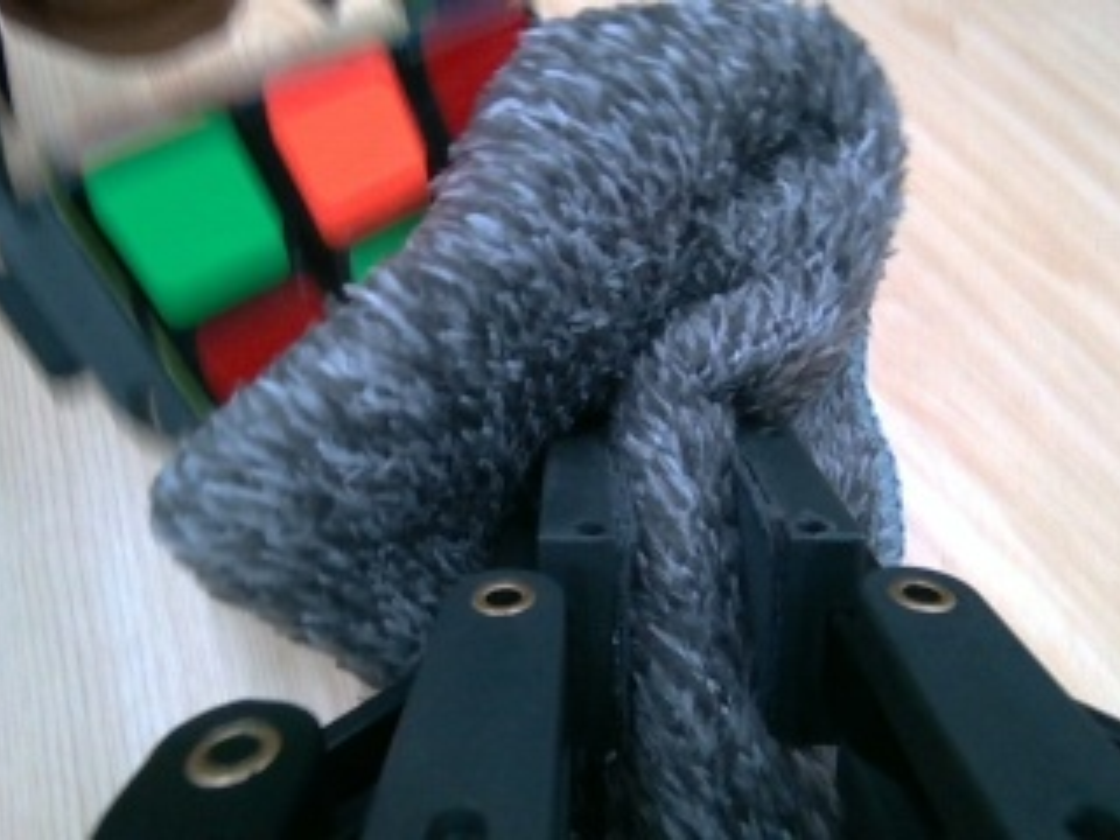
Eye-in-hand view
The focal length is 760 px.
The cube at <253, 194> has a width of 0.020m.
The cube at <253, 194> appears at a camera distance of 0.104m.
